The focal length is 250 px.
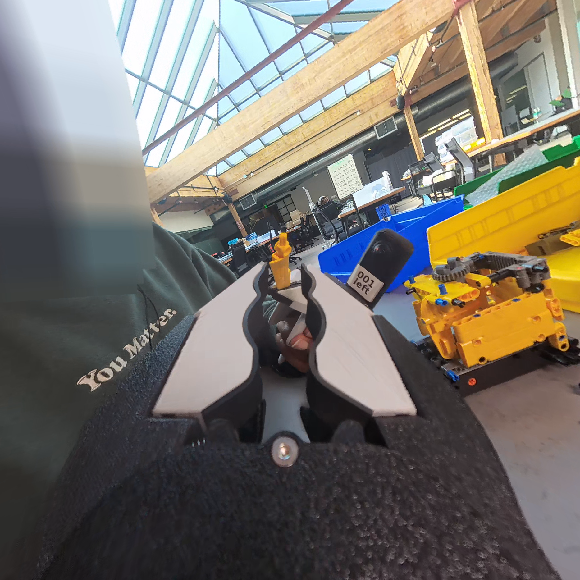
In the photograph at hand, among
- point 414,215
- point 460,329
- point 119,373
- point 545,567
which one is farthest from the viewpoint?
point 414,215

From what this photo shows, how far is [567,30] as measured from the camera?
402.3 centimetres

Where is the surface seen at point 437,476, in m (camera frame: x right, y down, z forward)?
(0.030, 0.038, 0.051)

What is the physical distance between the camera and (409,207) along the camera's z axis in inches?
196.59

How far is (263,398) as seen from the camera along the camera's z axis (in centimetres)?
34.7

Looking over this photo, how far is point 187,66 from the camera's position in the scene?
16.287 feet

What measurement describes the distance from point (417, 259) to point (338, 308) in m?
0.492

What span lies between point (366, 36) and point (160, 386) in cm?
594.2

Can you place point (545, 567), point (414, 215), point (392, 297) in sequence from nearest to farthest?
1. point (545, 567)
2. point (392, 297)
3. point (414, 215)

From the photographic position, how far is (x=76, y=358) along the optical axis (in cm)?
21.1

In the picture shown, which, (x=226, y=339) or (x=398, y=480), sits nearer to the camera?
(x=398, y=480)

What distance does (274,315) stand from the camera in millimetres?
238

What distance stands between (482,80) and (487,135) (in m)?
0.841

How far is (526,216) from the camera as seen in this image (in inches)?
16.39

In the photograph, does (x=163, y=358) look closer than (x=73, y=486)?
No

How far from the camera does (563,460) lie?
156 millimetres

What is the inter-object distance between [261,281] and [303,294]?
25 millimetres

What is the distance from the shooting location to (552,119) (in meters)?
2.433

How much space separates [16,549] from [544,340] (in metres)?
0.413

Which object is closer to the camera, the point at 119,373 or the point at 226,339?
the point at 226,339

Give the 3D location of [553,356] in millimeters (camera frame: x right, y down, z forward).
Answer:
(215, 54, 207)

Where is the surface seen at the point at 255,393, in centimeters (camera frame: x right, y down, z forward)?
(-1.0, 3.0, 7.3)

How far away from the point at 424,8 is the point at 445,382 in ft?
19.961
